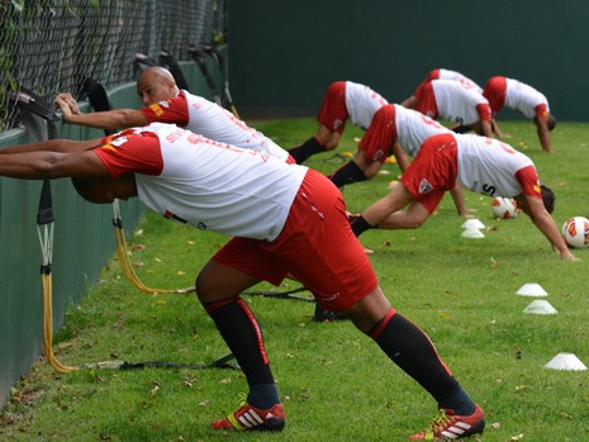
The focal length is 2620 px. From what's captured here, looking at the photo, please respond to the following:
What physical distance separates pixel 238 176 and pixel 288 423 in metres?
1.94

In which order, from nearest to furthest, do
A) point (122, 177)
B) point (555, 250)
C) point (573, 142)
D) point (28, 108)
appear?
point (122, 177), point (28, 108), point (555, 250), point (573, 142)

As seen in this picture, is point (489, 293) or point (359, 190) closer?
point (489, 293)

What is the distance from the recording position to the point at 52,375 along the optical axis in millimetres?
14862

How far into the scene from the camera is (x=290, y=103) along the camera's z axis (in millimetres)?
54531

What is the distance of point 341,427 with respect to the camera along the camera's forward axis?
12.8 meters

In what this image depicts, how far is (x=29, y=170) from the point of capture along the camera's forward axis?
10.3 m

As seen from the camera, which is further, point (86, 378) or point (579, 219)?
point (579, 219)

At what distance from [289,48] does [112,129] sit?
3707cm

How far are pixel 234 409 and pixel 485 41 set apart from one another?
4083cm

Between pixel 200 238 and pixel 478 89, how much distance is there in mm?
12510

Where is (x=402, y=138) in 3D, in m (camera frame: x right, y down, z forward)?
(1.10, -0.84, 26.80)

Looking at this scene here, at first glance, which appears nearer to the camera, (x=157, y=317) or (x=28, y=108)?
(x=28, y=108)

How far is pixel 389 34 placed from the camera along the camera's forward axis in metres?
54.1

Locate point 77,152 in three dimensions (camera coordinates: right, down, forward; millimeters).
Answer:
(-887, -280, 10736)

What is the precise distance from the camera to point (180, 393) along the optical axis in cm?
1408

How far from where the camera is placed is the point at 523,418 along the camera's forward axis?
13.1 metres

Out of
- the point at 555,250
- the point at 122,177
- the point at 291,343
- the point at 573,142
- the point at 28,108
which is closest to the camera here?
the point at 122,177

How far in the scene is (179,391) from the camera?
1413 centimetres

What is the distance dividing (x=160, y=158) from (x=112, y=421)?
2.38 m

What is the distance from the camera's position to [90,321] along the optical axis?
57.9 ft

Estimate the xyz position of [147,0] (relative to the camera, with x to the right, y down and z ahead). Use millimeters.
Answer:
(-1570, -2355, 28018)

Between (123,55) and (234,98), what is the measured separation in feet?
96.3
